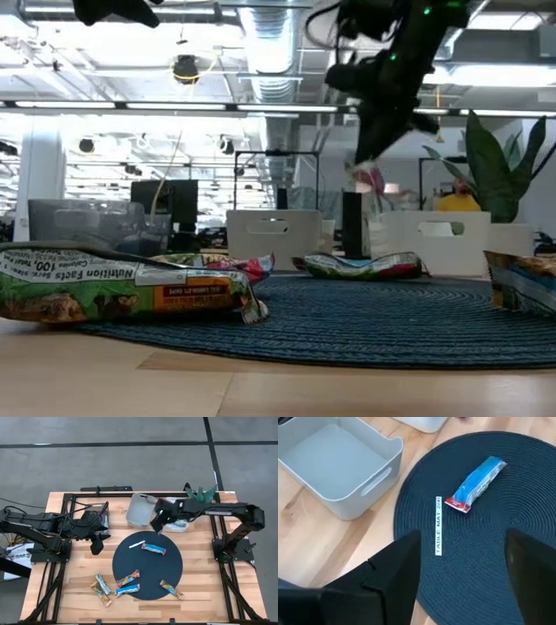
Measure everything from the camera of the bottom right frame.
| sideways offset of the grey bin @ x=330, y=449 from fingertips | left: 205 millimeters |
| the grey bin @ x=330, y=449 forward distance from tips along the tool axis | 359 millimeters |
